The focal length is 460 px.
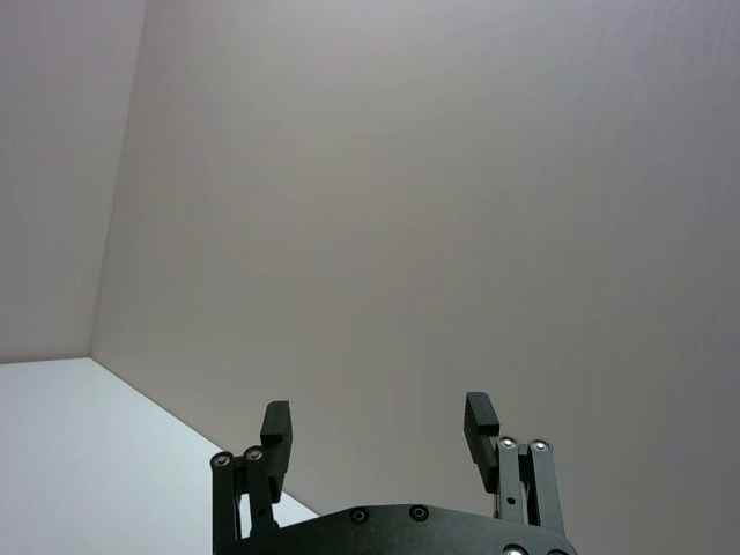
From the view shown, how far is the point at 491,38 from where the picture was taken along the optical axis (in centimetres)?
41.7

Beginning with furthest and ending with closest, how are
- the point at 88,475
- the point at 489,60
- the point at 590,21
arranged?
the point at 88,475 > the point at 489,60 > the point at 590,21

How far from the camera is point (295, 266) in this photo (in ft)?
1.782

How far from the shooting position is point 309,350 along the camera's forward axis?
1.726 feet

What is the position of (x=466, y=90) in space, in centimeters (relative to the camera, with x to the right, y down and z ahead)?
(9.5, -17.7, 42.9)

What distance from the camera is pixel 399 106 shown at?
0.470 meters

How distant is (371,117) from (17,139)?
1.577 feet

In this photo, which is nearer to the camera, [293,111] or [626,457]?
[626,457]

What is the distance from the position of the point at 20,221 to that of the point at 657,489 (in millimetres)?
792

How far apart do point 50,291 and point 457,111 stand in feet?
2.136

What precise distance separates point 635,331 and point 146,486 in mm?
498

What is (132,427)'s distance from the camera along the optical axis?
58.9cm

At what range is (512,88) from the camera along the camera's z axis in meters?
0.405

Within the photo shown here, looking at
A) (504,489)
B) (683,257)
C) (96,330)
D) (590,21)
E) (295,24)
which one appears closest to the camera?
(504,489)

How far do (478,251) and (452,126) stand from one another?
0.124 metres

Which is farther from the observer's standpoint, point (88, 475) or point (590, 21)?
point (88, 475)

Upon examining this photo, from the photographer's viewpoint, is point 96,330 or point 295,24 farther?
point 96,330

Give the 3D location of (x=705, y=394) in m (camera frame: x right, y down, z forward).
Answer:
(0.237, 0.082, 0.315)

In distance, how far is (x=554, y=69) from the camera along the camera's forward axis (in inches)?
15.18

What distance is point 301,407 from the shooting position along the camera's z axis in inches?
20.84

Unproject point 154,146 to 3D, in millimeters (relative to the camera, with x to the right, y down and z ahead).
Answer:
(-336, -209, 718)

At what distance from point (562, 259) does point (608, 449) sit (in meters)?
0.152

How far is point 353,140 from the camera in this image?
1.642 ft
